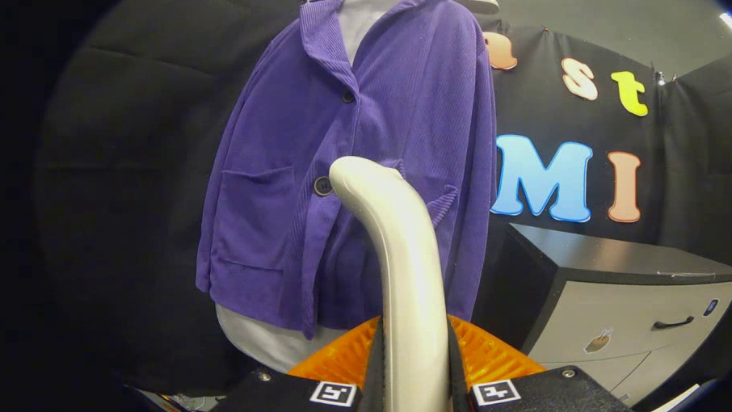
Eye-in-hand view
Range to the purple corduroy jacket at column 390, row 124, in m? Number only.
0.268
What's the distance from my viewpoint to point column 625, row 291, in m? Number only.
0.168
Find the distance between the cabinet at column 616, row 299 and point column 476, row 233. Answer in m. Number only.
0.196
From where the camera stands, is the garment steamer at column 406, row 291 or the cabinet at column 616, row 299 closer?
garment steamer
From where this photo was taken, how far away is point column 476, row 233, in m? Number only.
0.270
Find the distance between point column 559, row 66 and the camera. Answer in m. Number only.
0.672
